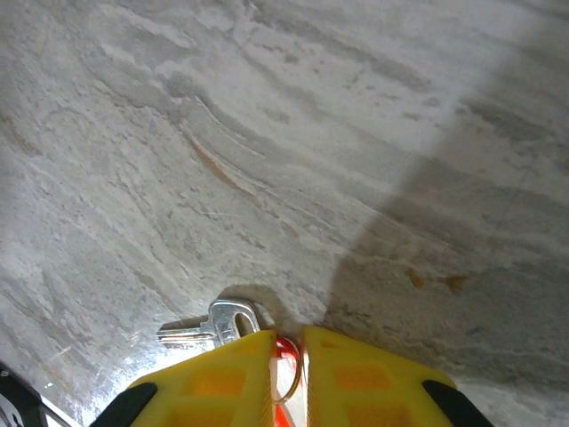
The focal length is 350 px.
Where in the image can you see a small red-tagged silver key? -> (222, 322)
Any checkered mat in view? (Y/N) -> N
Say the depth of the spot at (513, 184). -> 61 mm
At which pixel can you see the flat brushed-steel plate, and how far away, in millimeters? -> I'd need a view that shows the flat brushed-steel plate, and this one doesn't.
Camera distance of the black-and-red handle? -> I can't spot any black-and-red handle.
